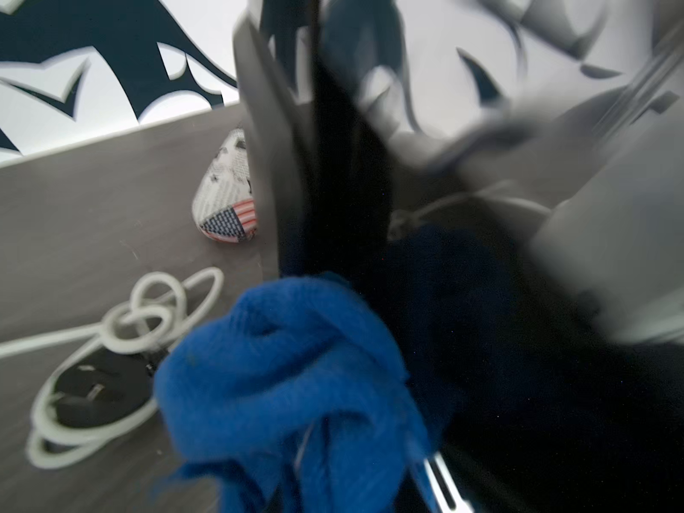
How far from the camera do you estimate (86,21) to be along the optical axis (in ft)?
0.98

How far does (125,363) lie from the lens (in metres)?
0.18

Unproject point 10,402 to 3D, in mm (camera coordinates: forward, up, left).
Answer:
(184, -87, 211)

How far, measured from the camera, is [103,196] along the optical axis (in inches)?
11.34

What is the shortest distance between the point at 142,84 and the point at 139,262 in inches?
10.06

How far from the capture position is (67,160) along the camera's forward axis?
1.012ft

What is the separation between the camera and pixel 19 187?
0.921 feet

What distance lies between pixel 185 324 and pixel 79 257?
5.23 inches

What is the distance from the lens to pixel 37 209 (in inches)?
10.58

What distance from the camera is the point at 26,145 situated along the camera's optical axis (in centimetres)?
32.6

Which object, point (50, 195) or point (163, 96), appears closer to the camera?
point (50, 195)

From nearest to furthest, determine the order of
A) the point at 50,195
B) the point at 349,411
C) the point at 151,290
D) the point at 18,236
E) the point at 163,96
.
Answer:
1. the point at 349,411
2. the point at 151,290
3. the point at 18,236
4. the point at 50,195
5. the point at 163,96

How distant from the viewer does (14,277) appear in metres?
0.23

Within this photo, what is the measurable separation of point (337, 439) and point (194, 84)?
0.48 m

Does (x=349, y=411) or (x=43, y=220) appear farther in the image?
(x=43, y=220)

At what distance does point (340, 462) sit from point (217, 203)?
0.781 ft

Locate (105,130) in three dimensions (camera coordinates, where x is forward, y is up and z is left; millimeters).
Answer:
(368, 155, 310)

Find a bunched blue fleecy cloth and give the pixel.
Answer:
[276,364]
